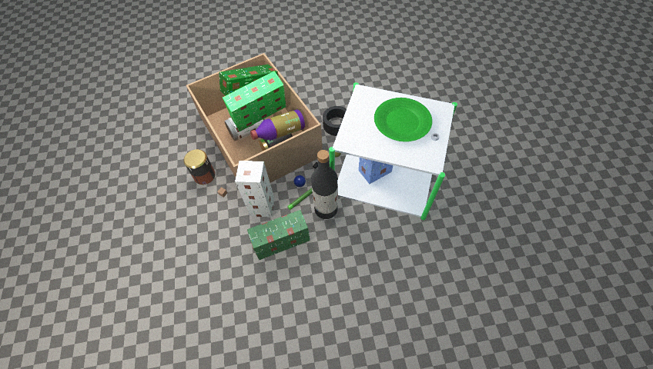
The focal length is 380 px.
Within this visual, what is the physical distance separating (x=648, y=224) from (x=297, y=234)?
1.08m

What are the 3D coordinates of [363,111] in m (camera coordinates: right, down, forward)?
(0.109, -0.212, 1.106)

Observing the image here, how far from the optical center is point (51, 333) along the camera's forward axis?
41.40 inches

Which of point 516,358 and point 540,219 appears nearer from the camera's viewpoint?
point 516,358

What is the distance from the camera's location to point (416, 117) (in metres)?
1.08

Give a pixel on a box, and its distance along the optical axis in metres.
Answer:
(279, 234), 1.084 metres

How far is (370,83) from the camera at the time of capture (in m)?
1.52

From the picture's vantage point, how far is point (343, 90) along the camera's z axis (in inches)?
59.18

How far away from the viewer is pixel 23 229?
122.0 cm

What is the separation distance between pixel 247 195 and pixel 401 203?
488mm

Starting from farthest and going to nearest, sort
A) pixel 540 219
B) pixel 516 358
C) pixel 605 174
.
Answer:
1. pixel 605 174
2. pixel 540 219
3. pixel 516 358

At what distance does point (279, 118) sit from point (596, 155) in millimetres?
1097

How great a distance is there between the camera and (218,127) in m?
1.42

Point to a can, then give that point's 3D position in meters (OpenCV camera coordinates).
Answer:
(199,167), at (-0.402, -0.055, 1.204)

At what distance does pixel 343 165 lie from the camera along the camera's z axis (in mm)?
1306

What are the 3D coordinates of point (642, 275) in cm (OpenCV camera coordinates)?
(91.1, 26.3, 109.3)

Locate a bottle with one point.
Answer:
[325, 187]

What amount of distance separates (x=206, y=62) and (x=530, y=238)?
1.40 m

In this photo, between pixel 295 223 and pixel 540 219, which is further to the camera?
pixel 540 219

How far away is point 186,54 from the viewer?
5.372ft
